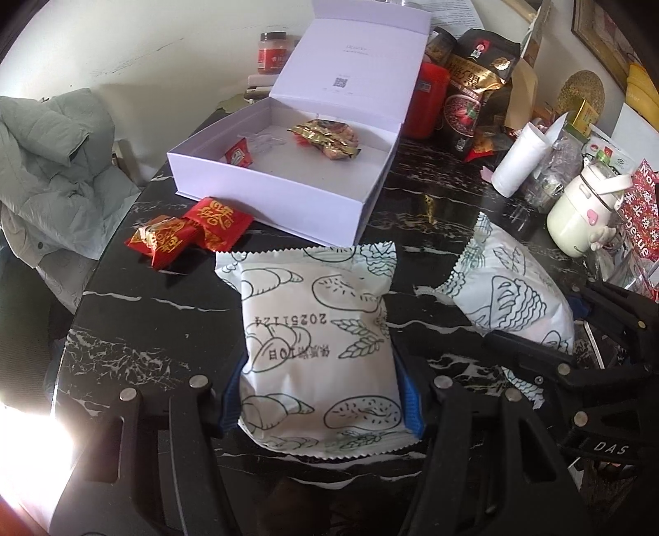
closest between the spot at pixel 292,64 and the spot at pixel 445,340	The spot at pixel 445,340.
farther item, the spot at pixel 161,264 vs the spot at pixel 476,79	The spot at pixel 476,79.
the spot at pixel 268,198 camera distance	9 inches.
